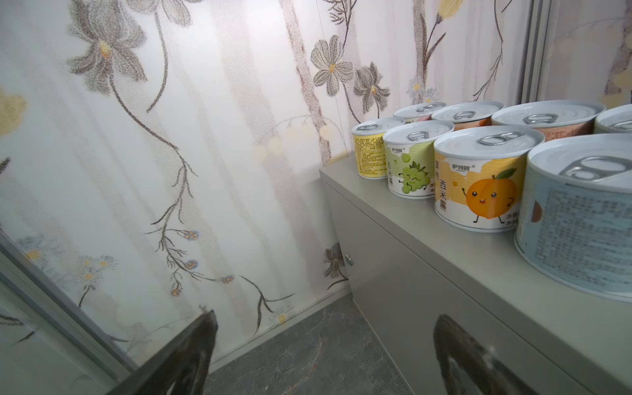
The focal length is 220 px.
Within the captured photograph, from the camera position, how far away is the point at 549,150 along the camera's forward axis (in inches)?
5.86

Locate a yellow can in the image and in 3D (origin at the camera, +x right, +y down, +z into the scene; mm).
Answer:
(369, 154), at (63, -51, 298)

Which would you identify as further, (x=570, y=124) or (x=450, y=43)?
(x=450, y=43)

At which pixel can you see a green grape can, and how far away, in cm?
(410, 171), 23.5 cm

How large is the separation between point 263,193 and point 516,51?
2.605ft

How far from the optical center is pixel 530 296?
132 millimetres

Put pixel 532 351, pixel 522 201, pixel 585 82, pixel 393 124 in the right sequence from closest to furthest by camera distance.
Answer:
pixel 532 351 → pixel 522 201 → pixel 393 124 → pixel 585 82

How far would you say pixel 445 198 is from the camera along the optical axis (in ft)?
0.640

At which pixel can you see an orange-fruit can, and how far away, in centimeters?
[479, 191], 17.0 centimeters

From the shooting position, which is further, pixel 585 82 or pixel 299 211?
pixel 585 82

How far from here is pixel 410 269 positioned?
22.4 centimetres

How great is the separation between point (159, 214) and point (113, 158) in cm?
10.9

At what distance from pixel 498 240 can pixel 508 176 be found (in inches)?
1.86

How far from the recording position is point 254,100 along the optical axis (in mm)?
420

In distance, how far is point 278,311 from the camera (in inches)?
22.89

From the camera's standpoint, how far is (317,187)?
1.727 feet

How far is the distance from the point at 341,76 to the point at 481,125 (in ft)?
1.031

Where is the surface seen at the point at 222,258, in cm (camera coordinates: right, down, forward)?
(-22.3, 13.2, 48.5)

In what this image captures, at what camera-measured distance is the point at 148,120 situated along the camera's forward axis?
1.197ft

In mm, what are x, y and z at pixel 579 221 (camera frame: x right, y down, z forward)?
(136, 13, 117)
